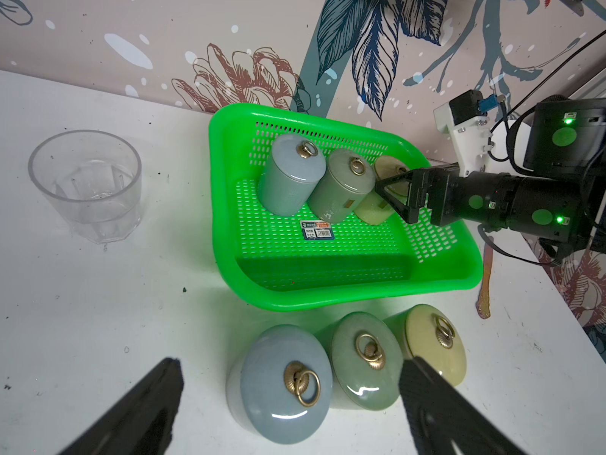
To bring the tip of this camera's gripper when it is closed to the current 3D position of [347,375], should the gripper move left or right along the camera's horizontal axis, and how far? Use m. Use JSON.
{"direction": "right", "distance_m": 0.041}

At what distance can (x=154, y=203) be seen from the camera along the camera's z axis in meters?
0.322

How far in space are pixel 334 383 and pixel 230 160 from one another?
28.2 cm

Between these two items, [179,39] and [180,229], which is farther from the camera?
[179,39]

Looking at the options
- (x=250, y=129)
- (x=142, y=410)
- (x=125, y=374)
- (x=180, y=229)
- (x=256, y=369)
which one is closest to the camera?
(x=142, y=410)

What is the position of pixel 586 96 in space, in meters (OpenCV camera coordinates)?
(0.641, -0.278, 0.599)

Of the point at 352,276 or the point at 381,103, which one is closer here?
the point at 352,276

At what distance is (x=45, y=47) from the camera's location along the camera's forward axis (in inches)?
13.28

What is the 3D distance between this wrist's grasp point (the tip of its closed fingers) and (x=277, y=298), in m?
0.129

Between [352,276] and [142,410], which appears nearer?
[142,410]

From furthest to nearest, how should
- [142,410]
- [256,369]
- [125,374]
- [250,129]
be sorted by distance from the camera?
1. [250,129]
2. [125,374]
3. [256,369]
4. [142,410]

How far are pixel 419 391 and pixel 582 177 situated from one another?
0.257 meters

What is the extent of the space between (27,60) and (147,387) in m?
0.516

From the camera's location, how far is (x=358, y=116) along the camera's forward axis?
561 millimetres

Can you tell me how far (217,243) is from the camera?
227mm

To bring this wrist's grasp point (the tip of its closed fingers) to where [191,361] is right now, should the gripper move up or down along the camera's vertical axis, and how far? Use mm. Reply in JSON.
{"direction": "down", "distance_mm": 78}

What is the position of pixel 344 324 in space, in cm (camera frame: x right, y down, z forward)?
(4.0, 8.7, 25.1)

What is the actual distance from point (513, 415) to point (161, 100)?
28.30 inches

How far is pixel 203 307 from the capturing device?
286 mm

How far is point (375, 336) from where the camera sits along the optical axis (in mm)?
248

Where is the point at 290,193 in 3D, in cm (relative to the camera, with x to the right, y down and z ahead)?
(-1.7, -4.2, 33.3)

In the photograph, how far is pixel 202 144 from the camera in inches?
15.48

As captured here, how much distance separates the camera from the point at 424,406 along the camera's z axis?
0.085m

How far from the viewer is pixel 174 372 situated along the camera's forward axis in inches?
3.43

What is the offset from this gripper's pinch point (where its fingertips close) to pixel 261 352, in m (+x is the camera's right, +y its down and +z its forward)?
(-0.030, 0.045, 0.109)

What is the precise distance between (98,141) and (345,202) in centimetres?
29.0

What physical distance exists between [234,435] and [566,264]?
817 millimetres
